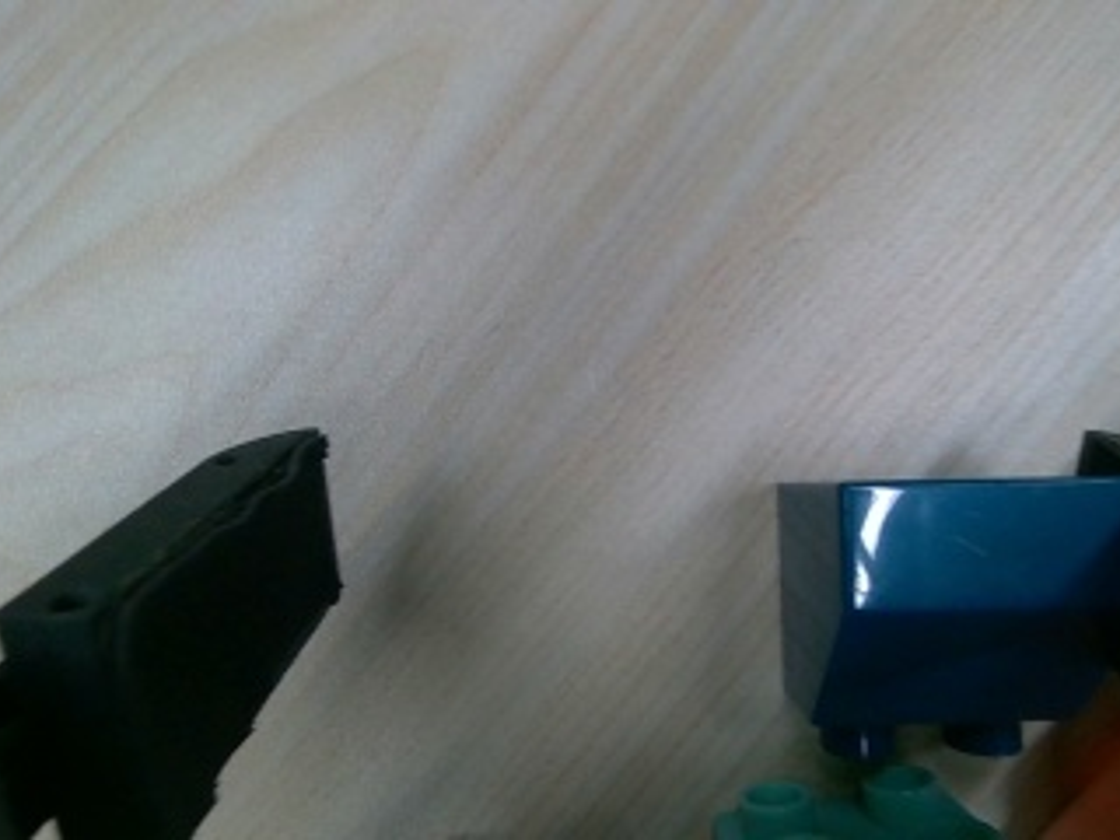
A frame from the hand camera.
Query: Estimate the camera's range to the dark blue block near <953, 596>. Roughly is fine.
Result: 3 inches
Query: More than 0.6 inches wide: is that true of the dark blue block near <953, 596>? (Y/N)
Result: Y
